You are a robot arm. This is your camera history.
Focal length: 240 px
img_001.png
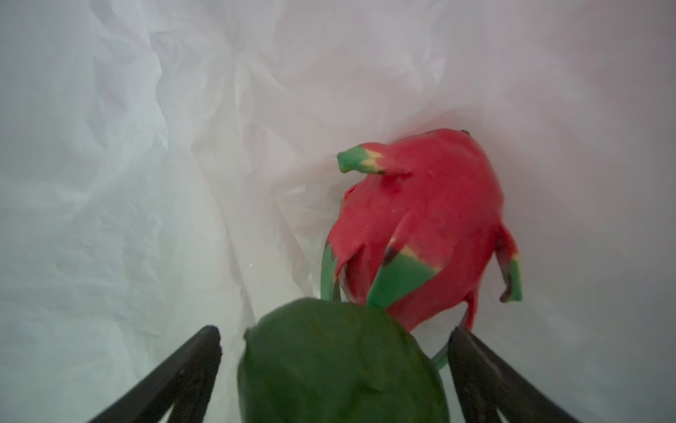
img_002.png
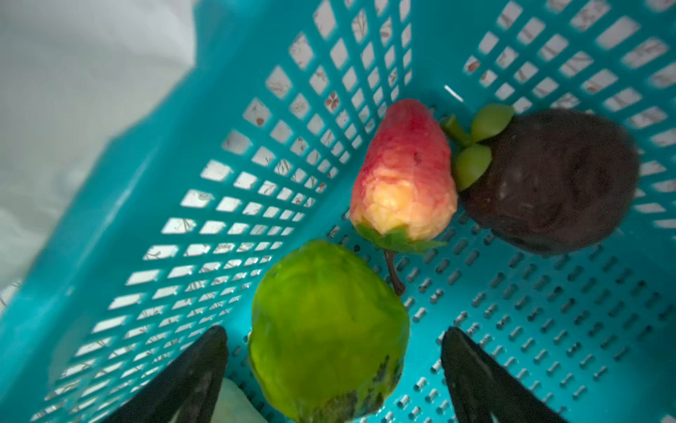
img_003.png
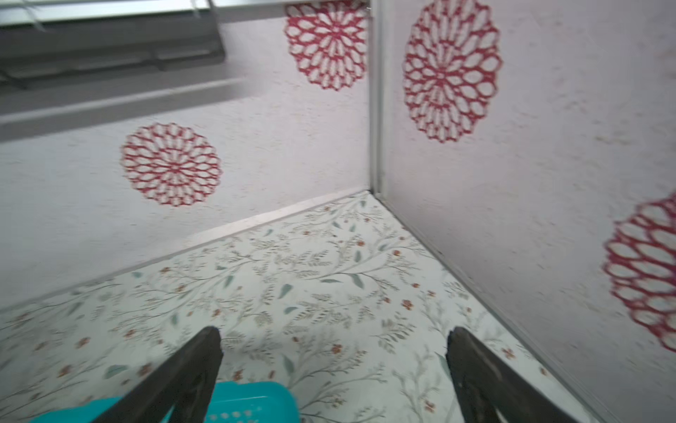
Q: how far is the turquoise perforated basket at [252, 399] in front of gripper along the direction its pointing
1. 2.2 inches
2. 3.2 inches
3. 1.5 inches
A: 1
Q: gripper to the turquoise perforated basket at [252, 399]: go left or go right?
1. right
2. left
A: 2
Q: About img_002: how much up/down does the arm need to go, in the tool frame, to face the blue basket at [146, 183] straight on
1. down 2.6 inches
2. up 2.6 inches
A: 2
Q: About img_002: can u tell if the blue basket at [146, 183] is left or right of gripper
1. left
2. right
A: 1
